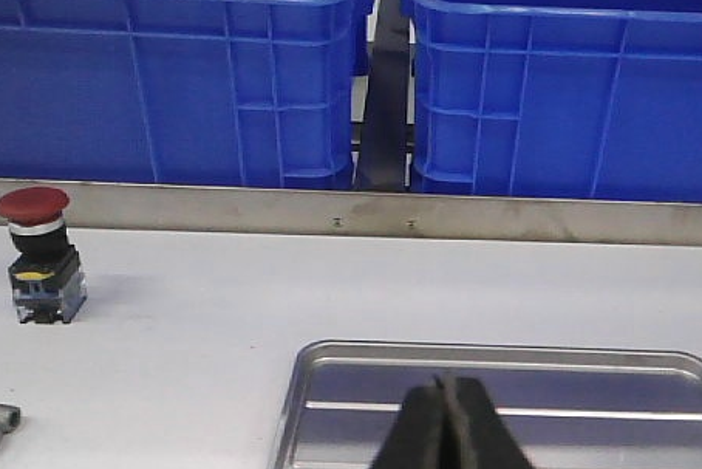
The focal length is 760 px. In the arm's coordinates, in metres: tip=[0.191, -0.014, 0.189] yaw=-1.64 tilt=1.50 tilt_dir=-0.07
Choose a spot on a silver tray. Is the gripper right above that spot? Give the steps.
Silver tray: at (637, 435)
Where the gripper would land: below the image
Gap right in the image ≈ 0.101 m
Gap up in the image ≈ 0.225 m
Image right, in the arm's axes = (cos(yaw), sin(yaw)) = (cos(-1.64), sin(-1.64)) = (-0.069, -0.998)
Image up, in the arm's axes = (-sin(yaw), cos(yaw)) = (0.998, -0.069)
Move = gap right × image right + gap up × image up = 0.101 × (-0.069, -0.998) + 0.225 × (0.998, -0.069) = (0.218, -0.116) m
Goal = tip + move = (0.191, -0.014) + (0.218, -0.116) = (0.409, -0.130) m
Distance to move = √(0.218² + (-0.116)²) = 0.247 m
Lined up (within 0.02 m)? 0.247 ≥ 0.02, so no
